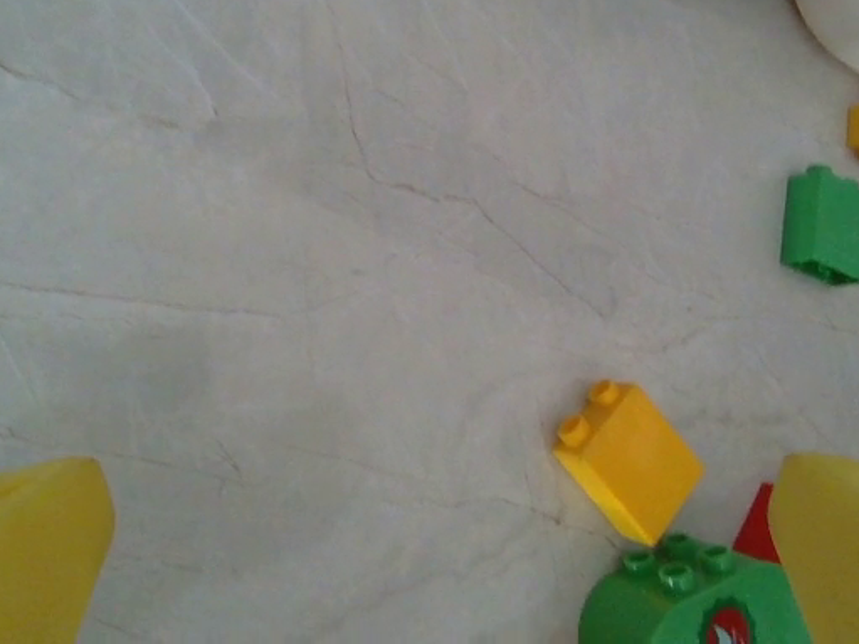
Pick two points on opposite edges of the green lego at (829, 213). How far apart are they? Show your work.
Actual size: about 4.3 cm
Endpoints: (824, 281), (833, 173)
Size in the image = sqrt((833 - 824)^2 + (281 - 173)^2) = 108 px
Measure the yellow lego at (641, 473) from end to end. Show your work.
Actual size: about 4.2 cm
Endpoints: (586, 407), (674, 513)
Size in the image = sqrt((674 - 586)^2 + (513 - 407)^2) = 138 px
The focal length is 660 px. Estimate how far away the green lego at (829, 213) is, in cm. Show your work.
Depth = focal length * actual size / size in the image = 660 * 4.3 / 108 = 26.3 cm
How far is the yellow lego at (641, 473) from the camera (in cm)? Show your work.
Depth = focal length * actual size / size in the image = 660 * 4.2 / 138 = 20.1 cm
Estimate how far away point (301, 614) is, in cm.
17.1
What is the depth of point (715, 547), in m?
0.200
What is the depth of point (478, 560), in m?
0.192
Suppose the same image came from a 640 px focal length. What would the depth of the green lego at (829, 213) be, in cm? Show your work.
Depth = focal length * actual size / size in the image = 640 * 4.3 / 108 = 25.5 cm
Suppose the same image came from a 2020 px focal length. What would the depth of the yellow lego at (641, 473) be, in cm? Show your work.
Depth = focal length * actual size / size in the image = 2020 * 4.2 / 138 = 61.5 cm
